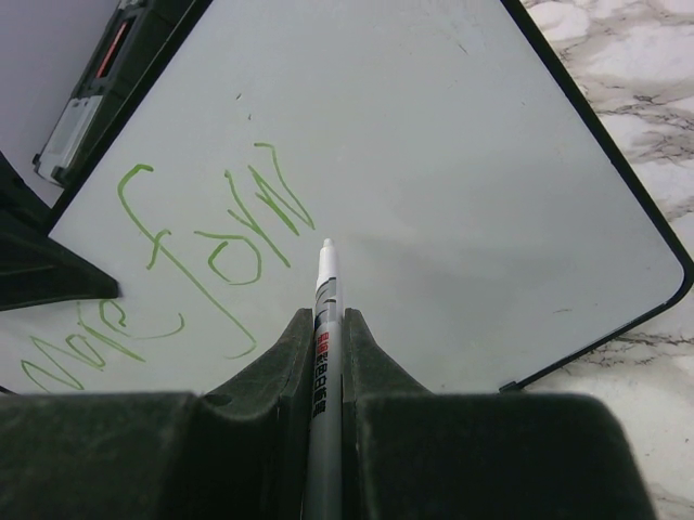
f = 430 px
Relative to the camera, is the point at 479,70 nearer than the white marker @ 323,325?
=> nope
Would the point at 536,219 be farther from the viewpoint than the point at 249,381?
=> yep
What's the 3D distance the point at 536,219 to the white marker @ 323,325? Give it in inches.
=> Roughly 6.4 in in a straight line.
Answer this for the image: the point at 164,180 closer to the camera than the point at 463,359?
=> yep
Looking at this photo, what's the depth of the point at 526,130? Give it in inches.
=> It's roughly 8.2 in from the lens.
